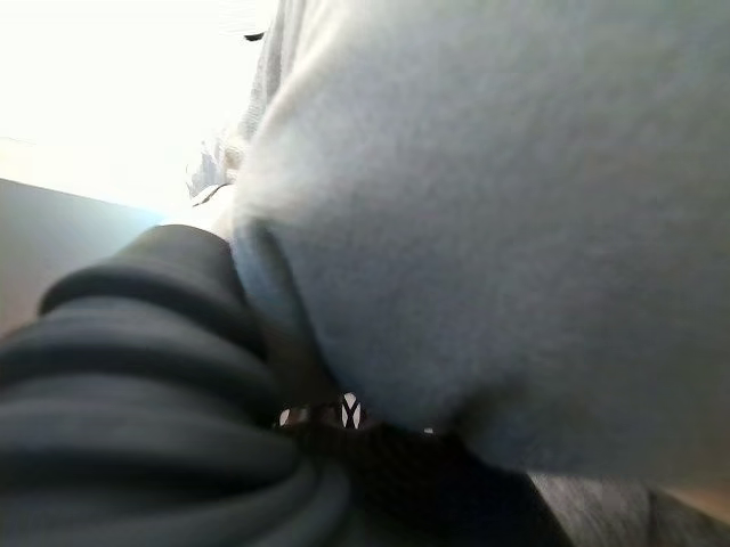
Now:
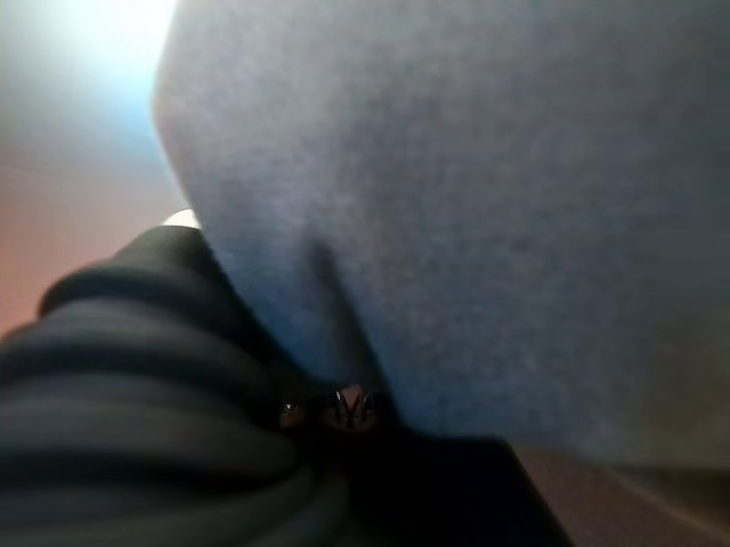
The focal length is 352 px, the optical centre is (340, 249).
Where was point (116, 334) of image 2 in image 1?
on the gripper
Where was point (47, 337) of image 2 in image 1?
on the gripper
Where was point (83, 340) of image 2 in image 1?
on the gripper
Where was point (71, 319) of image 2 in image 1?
on the gripper
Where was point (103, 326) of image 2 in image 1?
on the gripper
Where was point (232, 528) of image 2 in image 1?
on the gripper
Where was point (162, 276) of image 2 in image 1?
on the gripper
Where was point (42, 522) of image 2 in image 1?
on the gripper
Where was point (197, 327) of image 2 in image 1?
on the gripper
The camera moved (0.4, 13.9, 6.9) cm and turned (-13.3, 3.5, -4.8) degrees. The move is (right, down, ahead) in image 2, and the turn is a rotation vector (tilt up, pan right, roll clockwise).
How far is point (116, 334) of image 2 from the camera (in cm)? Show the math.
Same point in image 1: it moves with the camera, so can't triangulate
Depth ≈ 4.7 cm
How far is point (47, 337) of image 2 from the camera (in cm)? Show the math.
Same point in image 1: it moves with the camera, so can't triangulate
Depth ≈ 4.4 cm
